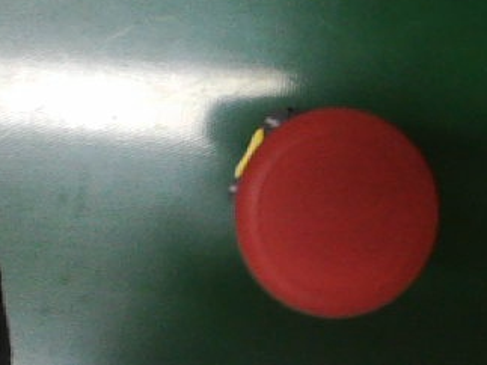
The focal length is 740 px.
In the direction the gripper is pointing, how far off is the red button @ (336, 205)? Something like 0.031 m.
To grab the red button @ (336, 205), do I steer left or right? My answer: right.
